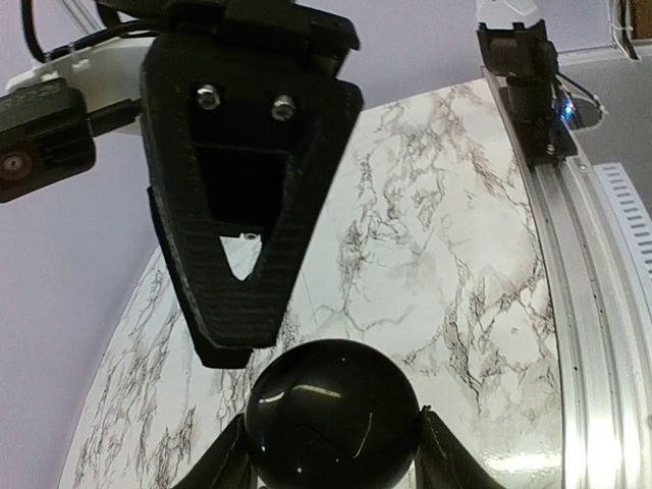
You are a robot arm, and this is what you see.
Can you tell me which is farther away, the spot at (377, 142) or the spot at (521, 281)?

The spot at (377, 142)

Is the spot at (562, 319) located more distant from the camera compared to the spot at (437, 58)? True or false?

False

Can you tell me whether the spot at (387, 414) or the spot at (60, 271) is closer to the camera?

The spot at (387, 414)

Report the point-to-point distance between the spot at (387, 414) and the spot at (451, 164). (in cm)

39.7 cm

